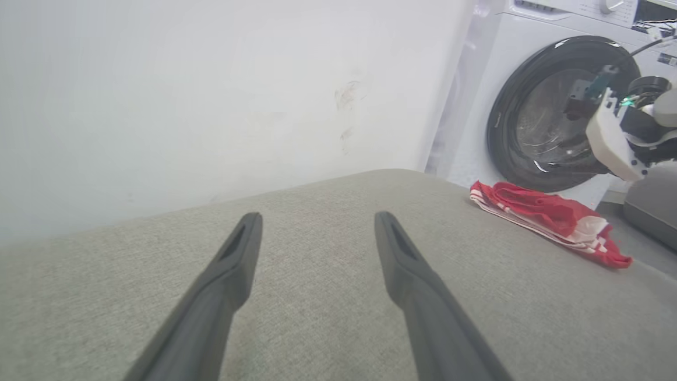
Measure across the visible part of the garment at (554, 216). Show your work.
Actual span ≈ 5.6 cm
Endpoints: (545, 237), (563, 198)
Span in the image = √((563 - 545)² + (237 - 198)²) = 43 px
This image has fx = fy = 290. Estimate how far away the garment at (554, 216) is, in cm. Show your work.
Distance from the camera = focal length × actual span / span in the image = 290 × 5.6 / 43 = 37.8 cm
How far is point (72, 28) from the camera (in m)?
0.317
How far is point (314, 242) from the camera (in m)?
0.273
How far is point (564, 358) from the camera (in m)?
0.191
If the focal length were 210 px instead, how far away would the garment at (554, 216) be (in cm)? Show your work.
Distance from the camera = focal length × actual span / span in the image = 210 × 5.6 / 43 = 27.3 cm
